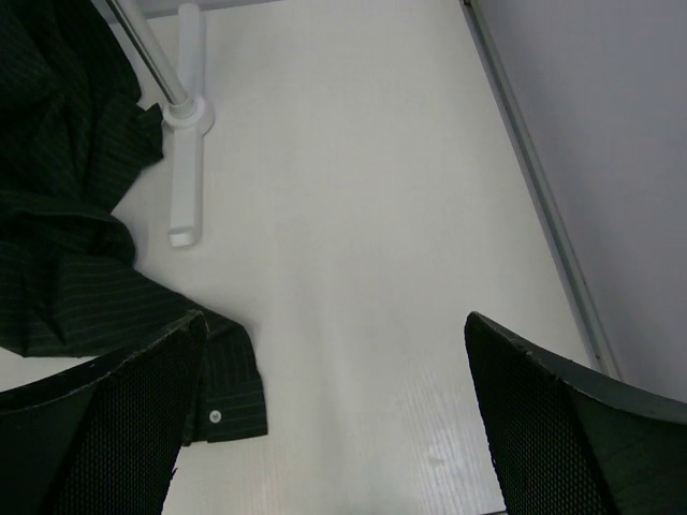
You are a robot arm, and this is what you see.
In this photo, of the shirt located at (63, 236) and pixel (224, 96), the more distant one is pixel (224, 96).
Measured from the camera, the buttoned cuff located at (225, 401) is 426 mm away.
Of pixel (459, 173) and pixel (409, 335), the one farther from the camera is pixel (459, 173).
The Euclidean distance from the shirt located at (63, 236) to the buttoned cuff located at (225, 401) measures 243 mm.
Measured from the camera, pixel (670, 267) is 372 mm away.
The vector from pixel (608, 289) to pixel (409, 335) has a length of 225 mm.
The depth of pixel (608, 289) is 457 mm.
